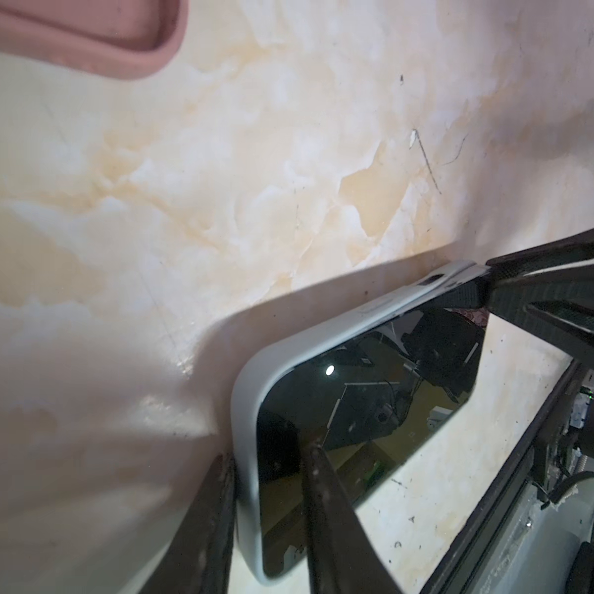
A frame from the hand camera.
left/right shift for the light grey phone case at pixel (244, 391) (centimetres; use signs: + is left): 0.5
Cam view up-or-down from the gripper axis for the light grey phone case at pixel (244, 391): up
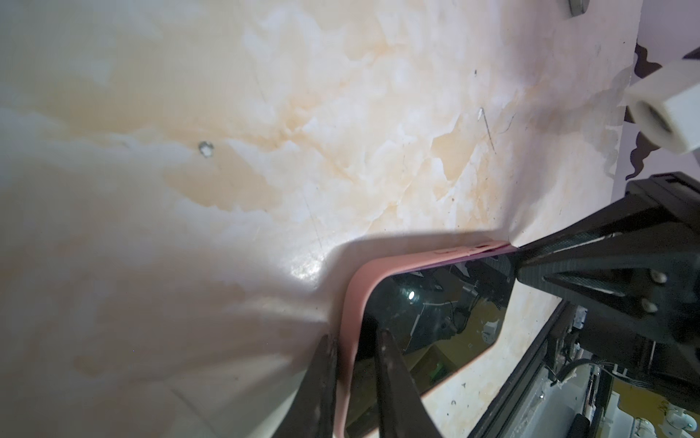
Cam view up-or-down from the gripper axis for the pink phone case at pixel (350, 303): up
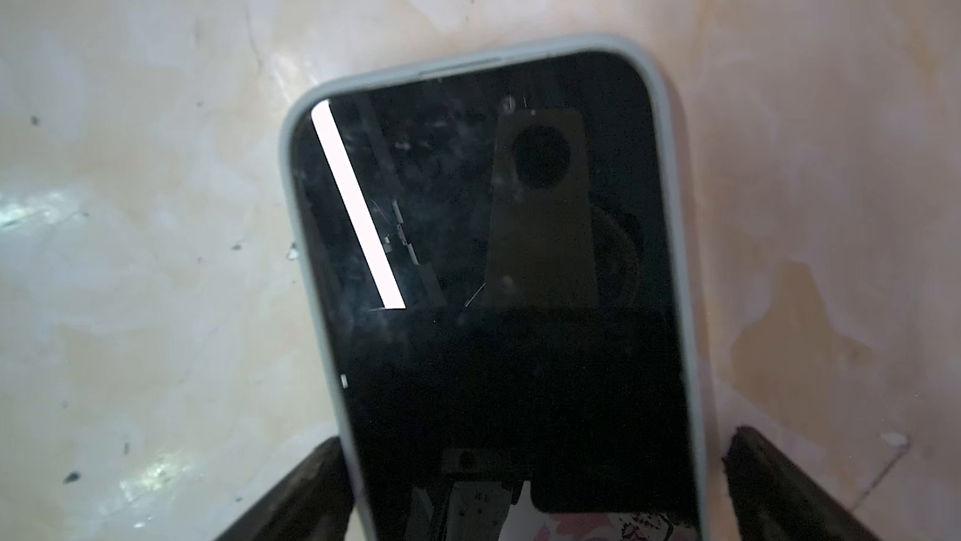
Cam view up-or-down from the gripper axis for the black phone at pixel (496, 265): up
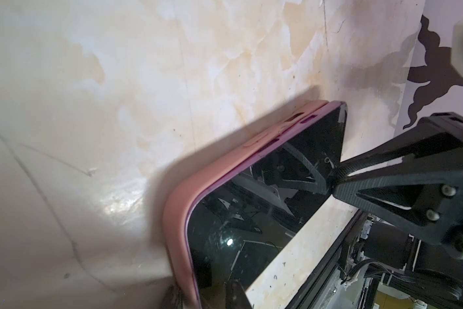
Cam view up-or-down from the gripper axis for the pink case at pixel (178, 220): up
